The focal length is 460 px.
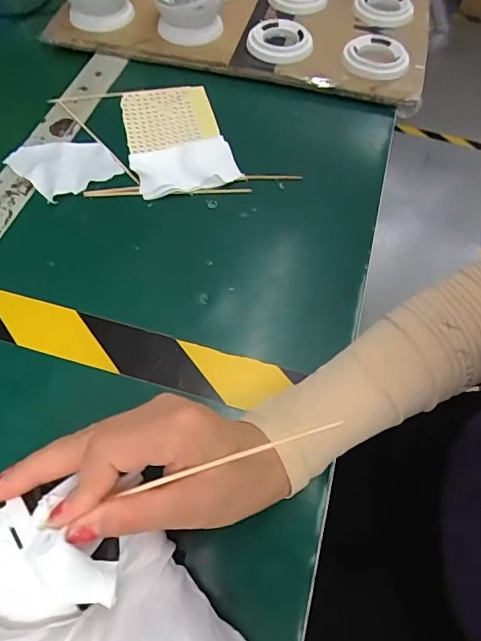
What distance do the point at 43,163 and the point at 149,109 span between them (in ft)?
0.418

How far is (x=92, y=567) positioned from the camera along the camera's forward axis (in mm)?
185

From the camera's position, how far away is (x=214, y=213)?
0.403 m

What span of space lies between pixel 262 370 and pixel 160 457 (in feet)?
0.444

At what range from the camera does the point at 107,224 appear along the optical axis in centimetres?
39.1

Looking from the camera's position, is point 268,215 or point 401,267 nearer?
point 268,215

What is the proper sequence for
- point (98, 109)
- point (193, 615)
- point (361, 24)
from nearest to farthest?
point (193, 615)
point (98, 109)
point (361, 24)

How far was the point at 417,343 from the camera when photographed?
0.911ft

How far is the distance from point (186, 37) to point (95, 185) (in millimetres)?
253

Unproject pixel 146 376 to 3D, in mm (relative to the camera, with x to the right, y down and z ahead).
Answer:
(-66, 39, 318)

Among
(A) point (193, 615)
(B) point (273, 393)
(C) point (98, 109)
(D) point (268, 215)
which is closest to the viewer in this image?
(A) point (193, 615)

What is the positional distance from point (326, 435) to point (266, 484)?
0.149 ft

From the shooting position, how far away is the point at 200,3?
476 mm

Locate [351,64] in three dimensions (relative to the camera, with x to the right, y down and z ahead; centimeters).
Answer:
(11.9, -27.3, 48.5)

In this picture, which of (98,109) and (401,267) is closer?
(98,109)

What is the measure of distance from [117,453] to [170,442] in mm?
23

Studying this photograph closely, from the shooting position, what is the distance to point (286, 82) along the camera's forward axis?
1.623 ft

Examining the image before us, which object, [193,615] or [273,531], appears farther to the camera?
[273,531]

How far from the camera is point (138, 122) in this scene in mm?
460

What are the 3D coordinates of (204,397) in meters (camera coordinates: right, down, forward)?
(-0.025, 0.053, 0.311)

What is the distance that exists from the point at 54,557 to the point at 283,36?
560mm

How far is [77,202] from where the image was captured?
40.3 centimetres

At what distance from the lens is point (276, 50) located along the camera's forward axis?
0.507m
